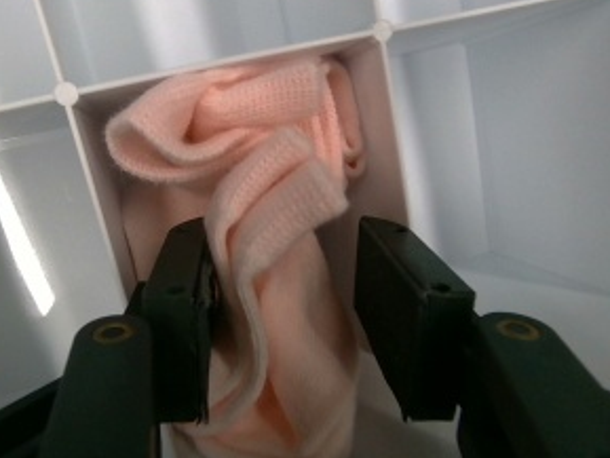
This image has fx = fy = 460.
<question>Give me the direct distance from pixel [169, 79] to the pale pink sock at [267, 148]. (in cm)</question>
<answer>2.1</answer>
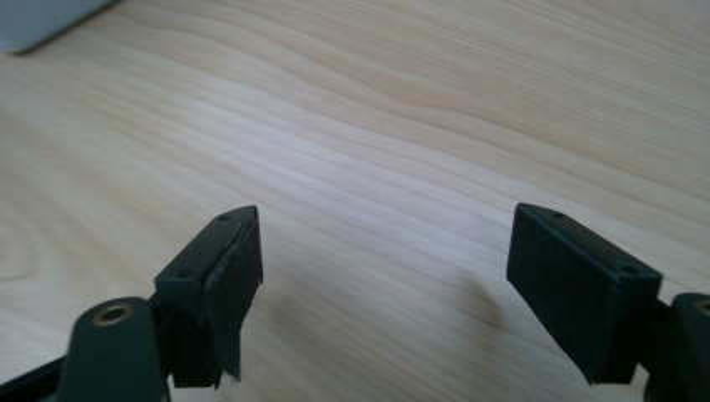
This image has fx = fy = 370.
<question>Give me the direct distance from pixel [417, 257] to pixel [220, 106]. (in cm)</question>
<answer>10.0</answer>
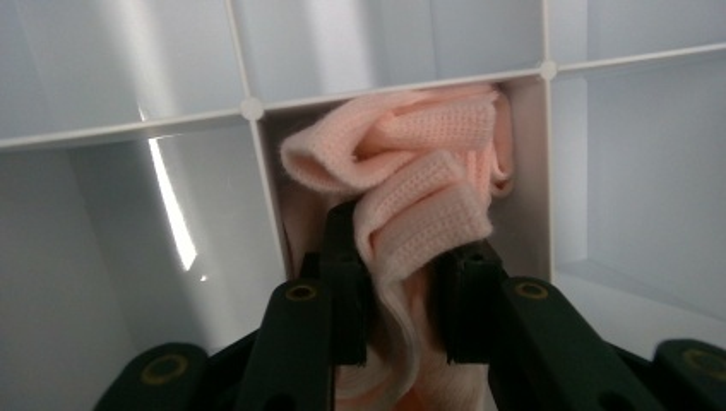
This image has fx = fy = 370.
<question>Give me the direct distance from pixel [687, 117] to pixel [579, 226]. (in cm)</question>
<answer>5.3</answer>
